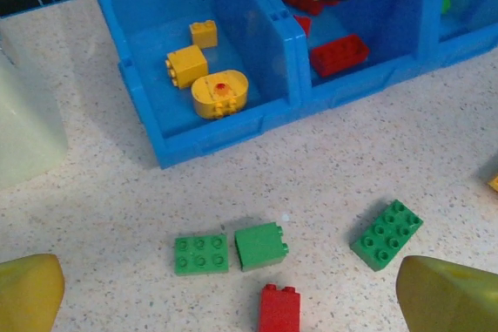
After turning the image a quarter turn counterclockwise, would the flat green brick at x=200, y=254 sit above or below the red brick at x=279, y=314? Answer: below
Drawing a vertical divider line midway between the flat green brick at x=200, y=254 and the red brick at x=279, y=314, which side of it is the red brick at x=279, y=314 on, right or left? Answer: right
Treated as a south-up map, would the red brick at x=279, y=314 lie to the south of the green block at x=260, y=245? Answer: no
